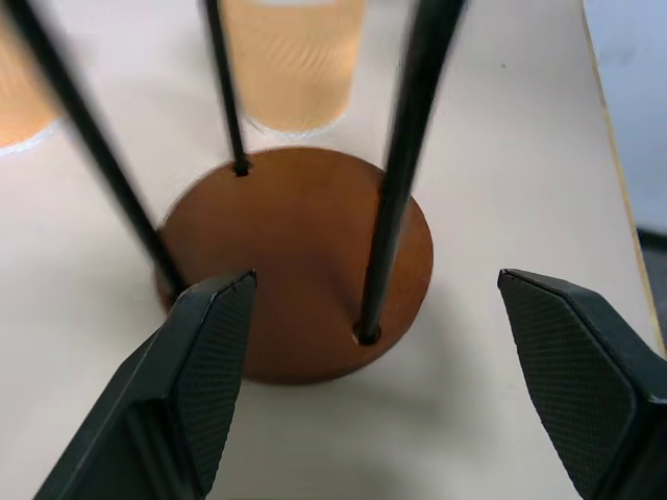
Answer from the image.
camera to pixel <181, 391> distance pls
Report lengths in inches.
2.4

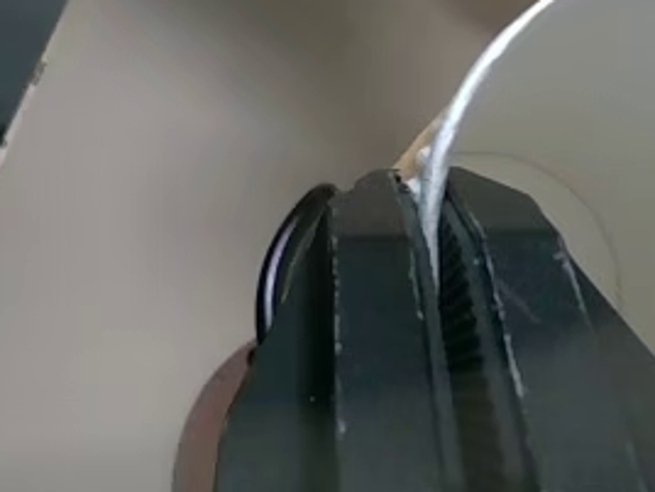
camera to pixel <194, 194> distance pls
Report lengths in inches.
13.3

